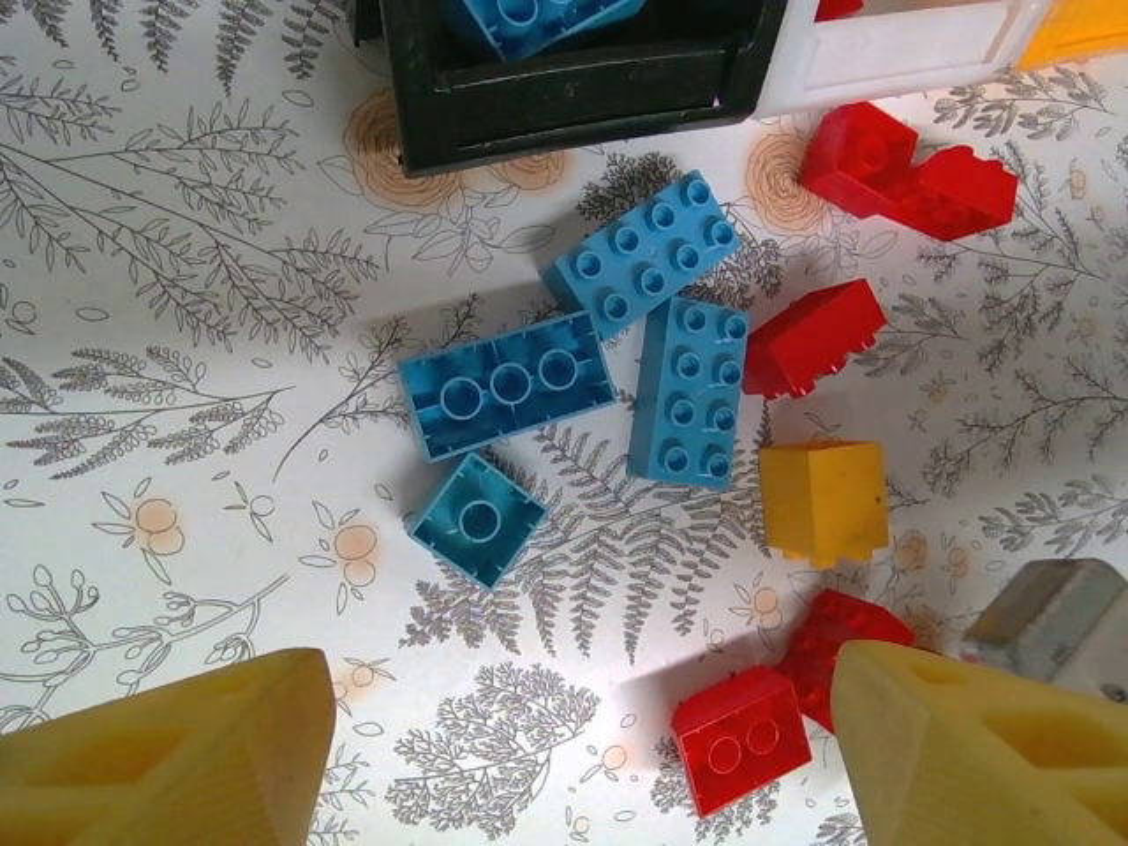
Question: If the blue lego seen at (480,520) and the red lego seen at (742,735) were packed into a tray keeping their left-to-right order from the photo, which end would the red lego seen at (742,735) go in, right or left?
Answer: right

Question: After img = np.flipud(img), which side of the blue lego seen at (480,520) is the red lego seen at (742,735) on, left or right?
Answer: right

